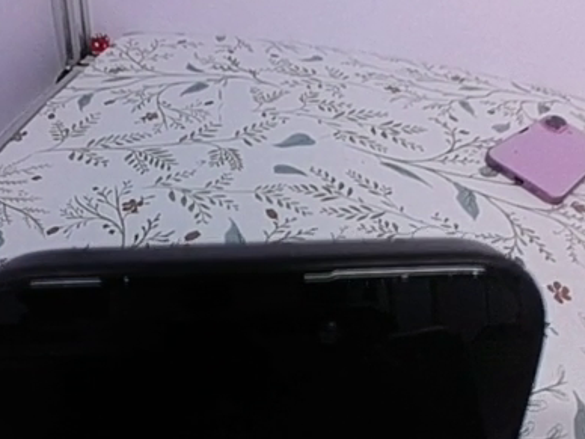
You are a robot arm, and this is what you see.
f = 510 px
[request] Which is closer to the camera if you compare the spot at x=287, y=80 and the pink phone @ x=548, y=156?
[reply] pink phone @ x=548, y=156
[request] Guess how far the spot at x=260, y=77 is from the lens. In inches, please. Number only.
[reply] 18.1
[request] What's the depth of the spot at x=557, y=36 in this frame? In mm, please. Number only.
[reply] 488
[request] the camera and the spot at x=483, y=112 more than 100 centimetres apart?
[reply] Nope
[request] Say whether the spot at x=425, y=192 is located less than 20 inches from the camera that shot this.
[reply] Yep
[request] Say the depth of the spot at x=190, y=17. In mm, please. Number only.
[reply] 533
